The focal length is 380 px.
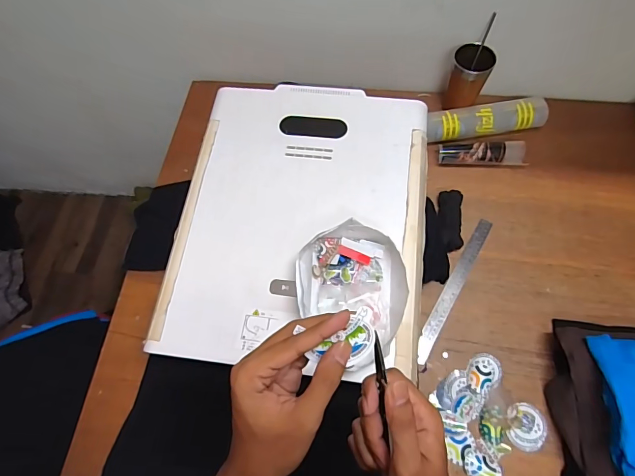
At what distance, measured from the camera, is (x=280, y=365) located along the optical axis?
0.288 m

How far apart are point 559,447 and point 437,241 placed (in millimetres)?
394

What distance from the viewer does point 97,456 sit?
2.174 ft

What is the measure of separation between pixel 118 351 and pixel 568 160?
1008mm

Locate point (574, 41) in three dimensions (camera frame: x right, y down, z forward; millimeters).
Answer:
(525, -400, 780)

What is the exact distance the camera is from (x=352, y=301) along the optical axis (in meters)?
0.553

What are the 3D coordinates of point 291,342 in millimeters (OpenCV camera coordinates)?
(-20, 80, 291)

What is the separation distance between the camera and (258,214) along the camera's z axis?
0.637m

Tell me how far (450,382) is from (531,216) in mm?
384

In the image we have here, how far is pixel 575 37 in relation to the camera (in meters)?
0.772

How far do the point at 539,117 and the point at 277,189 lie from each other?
611mm

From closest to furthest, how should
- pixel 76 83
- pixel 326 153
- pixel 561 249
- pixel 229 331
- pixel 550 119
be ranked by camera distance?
pixel 229 331 < pixel 326 153 < pixel 561 249 < pixel 550 119 < pixel 76 83

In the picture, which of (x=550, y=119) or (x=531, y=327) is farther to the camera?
(x=550, y=119)

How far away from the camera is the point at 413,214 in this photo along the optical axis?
622 mm

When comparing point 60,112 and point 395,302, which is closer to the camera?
point 395,302

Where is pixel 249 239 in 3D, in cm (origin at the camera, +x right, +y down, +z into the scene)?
(-11.1, 0.3, 62.1)

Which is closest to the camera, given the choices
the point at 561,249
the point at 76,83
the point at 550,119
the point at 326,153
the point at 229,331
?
the point at 229,331

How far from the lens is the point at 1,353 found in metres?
0.937

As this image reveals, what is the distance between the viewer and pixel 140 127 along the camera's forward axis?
69.19 inches

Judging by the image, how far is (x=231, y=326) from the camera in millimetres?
568

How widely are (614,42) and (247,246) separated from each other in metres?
0.825

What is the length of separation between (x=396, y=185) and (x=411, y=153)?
2.77 inches

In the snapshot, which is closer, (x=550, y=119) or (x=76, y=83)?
(x=550, y=119)
